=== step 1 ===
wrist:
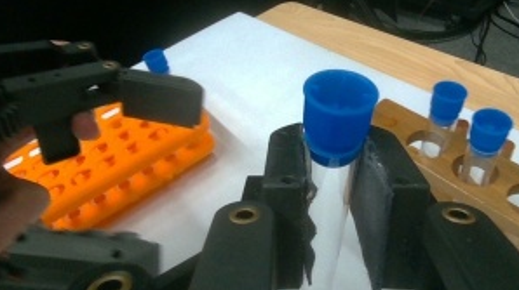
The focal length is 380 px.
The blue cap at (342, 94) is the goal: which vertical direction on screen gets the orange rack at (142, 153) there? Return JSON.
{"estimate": "up"}
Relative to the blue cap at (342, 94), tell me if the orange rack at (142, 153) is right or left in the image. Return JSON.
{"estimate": "left"}
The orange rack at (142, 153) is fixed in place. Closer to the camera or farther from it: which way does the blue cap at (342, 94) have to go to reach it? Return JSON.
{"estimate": "farther"}
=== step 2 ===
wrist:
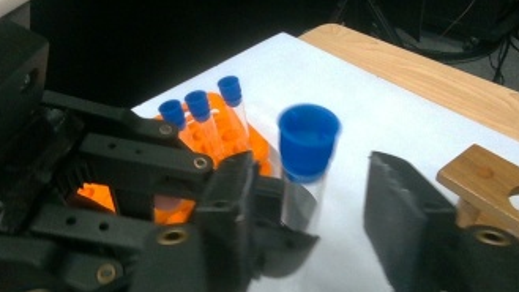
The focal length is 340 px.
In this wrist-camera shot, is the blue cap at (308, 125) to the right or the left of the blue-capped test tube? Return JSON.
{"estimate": "right"}
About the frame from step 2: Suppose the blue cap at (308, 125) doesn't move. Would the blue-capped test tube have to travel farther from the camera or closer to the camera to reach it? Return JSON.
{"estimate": "closer"}
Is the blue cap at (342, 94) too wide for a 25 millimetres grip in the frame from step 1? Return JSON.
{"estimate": false}
